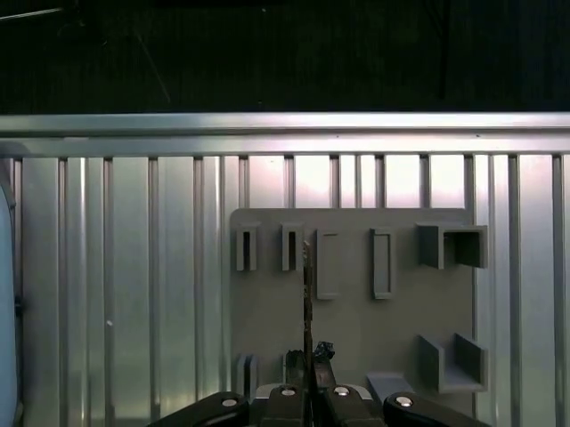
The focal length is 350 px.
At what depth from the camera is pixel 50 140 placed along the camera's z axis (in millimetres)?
305

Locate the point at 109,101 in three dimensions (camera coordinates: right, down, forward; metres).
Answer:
(-0.556, -0.371, 1.116)

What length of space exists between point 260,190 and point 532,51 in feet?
4.252

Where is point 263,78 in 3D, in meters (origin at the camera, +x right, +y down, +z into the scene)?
(-0.065, -0.445, 1.122)

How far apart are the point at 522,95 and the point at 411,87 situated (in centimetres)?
37.0

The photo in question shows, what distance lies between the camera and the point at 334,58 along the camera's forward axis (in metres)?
1.128

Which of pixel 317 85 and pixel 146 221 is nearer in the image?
pixel 146 221

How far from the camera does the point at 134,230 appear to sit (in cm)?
30.5

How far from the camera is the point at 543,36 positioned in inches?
45.19

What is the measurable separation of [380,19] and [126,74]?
83.8cm

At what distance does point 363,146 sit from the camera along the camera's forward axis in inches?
12.12

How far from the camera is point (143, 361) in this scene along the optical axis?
30.5cm

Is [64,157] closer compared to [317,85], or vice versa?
[64,157]

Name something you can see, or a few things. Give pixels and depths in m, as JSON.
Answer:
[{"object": "grey plate", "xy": [356, 338], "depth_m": 0.301}, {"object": "ribbed metal bench", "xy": [134, 268], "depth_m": 0.305}]

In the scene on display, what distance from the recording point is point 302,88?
3.688ft

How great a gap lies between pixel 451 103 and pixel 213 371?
44.95 inches

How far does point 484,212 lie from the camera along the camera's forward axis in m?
0.309
